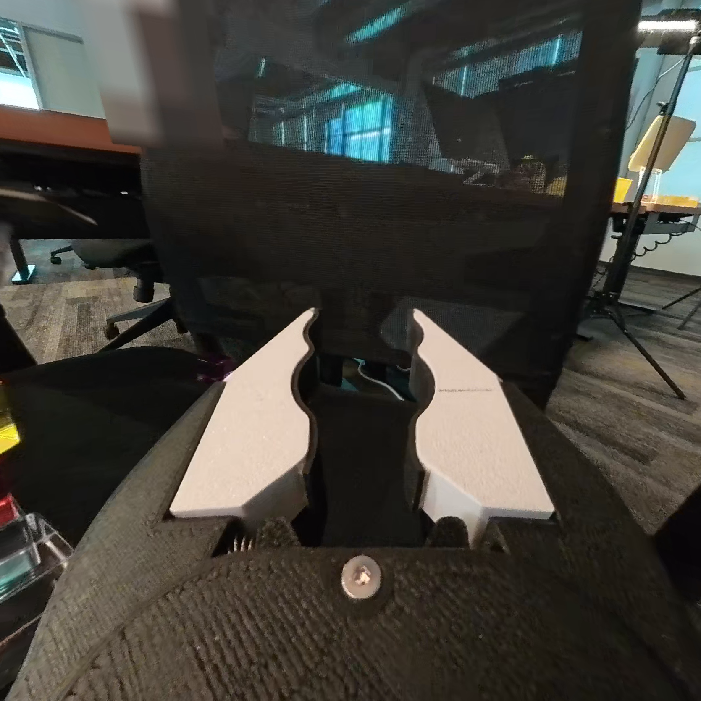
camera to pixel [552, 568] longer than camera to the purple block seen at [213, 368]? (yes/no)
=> No
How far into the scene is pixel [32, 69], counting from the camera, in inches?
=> 172.2 inches
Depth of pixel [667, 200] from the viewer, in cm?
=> 184.8 centimetres
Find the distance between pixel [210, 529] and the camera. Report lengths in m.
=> 0.062 metres
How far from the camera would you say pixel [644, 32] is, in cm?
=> 104.3 centimetres
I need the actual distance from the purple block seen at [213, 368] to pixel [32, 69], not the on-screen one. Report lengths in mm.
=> 6598 millimetres
